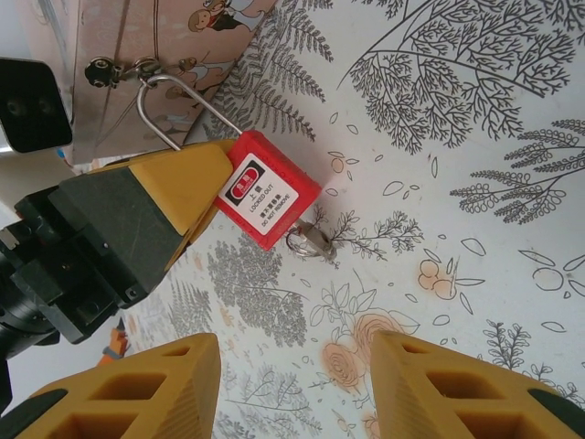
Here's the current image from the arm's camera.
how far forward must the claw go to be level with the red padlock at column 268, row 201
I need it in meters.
0.08 meters
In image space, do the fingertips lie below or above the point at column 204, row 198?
below
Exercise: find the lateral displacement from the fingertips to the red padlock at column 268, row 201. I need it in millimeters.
12 millimeters left
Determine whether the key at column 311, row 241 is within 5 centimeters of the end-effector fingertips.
no
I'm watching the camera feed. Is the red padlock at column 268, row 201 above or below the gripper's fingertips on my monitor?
above
